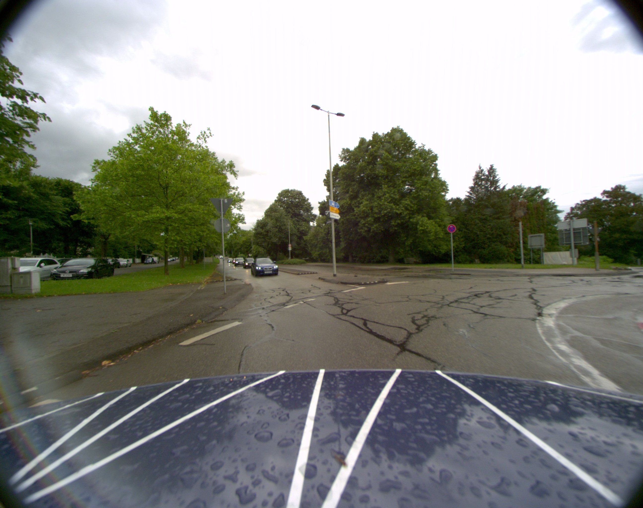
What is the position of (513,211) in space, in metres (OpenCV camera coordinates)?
(24.06, -5.69, 28.47)

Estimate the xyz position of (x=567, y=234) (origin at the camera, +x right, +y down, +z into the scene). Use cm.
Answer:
(2571, -235, 2368)

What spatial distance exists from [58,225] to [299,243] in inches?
1557

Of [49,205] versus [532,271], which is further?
[49,205]

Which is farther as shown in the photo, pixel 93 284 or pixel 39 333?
pixel 93 284

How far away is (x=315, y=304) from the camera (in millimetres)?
7484

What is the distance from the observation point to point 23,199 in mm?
24488

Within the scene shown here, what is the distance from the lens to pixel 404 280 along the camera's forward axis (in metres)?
12.8

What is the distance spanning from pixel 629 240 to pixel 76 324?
86.9m

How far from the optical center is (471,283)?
1103 centimetres

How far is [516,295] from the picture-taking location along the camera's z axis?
7.92m

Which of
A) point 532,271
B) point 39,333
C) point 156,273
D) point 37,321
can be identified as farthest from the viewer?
point 156,273

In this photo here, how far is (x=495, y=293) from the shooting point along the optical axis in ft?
27.1

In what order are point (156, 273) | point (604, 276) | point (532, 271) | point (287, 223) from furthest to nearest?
point (287, 223)
point (156, 273)
point (532, 271)
point (604, 276)

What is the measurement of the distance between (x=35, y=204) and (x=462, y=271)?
42913mm

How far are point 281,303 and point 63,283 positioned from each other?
41.7 feet

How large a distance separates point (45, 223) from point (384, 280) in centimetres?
3589

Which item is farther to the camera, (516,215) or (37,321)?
(516,215)

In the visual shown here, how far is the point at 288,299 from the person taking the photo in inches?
335

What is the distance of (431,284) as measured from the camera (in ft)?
35.6

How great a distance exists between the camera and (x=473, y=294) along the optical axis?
26.6 ft

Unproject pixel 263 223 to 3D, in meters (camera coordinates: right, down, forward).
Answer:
(-13.04, -7.33, 49.68)

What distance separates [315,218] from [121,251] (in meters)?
45.9
